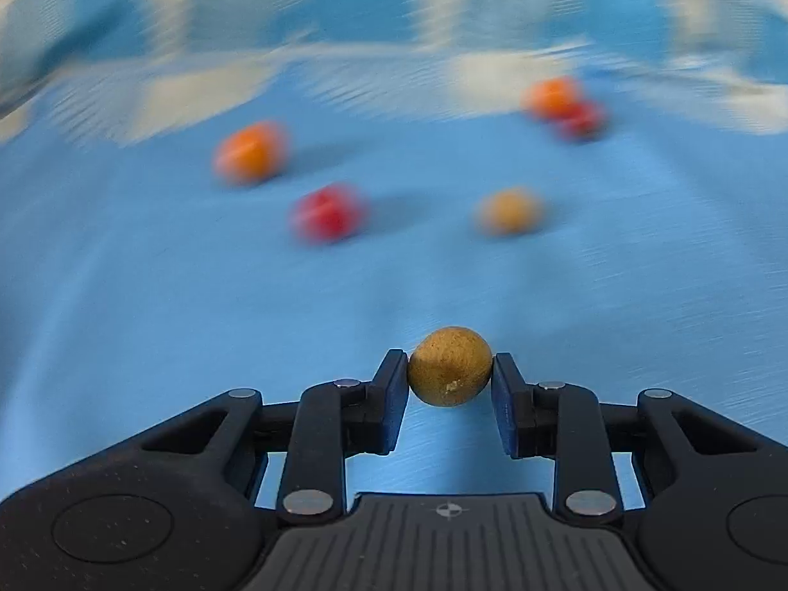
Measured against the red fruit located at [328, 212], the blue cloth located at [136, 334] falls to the left in the image.
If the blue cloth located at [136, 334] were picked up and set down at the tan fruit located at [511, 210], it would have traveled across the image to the right.
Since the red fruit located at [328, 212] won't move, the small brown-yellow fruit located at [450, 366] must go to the left in the image to meet it.
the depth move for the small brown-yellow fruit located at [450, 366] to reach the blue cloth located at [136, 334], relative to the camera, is farther
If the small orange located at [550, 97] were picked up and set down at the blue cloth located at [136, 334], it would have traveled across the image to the left.
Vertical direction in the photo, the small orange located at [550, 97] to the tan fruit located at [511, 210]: down.
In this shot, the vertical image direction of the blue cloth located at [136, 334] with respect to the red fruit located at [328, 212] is down.
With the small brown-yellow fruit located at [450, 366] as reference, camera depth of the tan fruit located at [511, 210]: farther.
